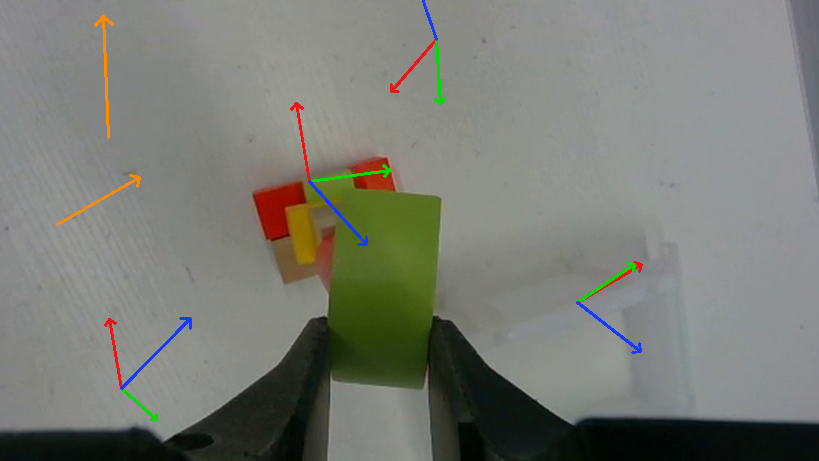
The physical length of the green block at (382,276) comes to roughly 4.9 cm.
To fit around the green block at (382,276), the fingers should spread 2.5 cm.
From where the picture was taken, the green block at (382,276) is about 13.8 cm away.
